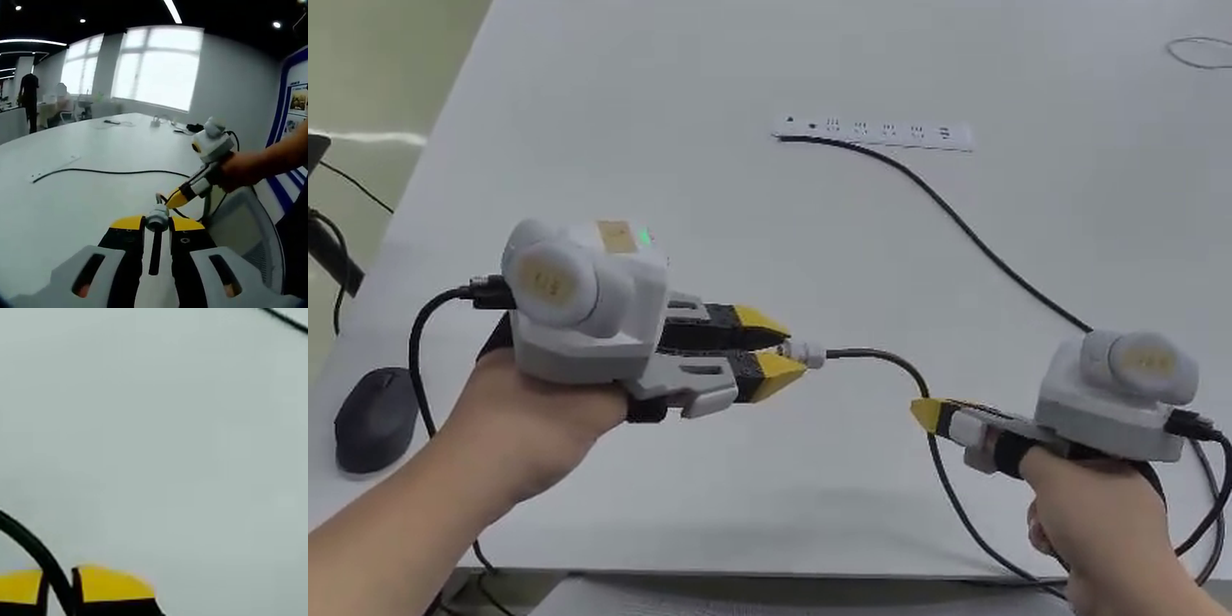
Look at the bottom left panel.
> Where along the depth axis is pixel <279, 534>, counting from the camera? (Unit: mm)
about 212 millimetres
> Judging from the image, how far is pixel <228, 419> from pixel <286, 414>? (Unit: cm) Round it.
about 5 centimetres
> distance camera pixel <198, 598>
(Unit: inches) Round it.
about 8 inches
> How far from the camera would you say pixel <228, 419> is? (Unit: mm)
about 270 millimetres
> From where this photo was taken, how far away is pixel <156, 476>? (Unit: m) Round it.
about 0.26 metres
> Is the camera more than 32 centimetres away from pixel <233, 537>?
no
